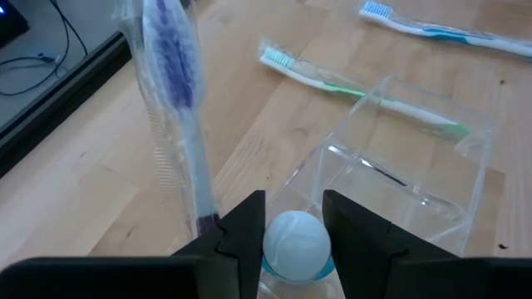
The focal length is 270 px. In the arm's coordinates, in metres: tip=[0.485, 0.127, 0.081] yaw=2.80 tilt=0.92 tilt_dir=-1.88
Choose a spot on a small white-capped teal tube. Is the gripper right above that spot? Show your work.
Small white-capped teal tube: at (298, 243)
Going straight down, the gripper lands at: (289, 247)
Offset right in the image ≈ 0.000 m
Offset up in the image ≈ -0.023 m
Image right, in the arm's axes = (cos(yaw), sin(yaw)) = (cos(2.80), sin(2.80)) = (-0.942, 0.335)
Image up, in the arm's axes = (-sin(yaw), cos(yaw)) = (-0.335, -0.942)
Move = offset right * image right + offset up * image up = 0.000 * (-0.942, 0.335) + (-0.023) * (-0.335, -0.942) = (0.008, 0.022) m
Target = tip + move = (0.485, 0.127) + (0.008, 0.022) = (0.493, 0.149) m
Distance to move = sqrt(0.008^2 + 0.022^2) = 0.023 m
Lined up (within 0.02 m)? 0.023 >= 0.02, so no
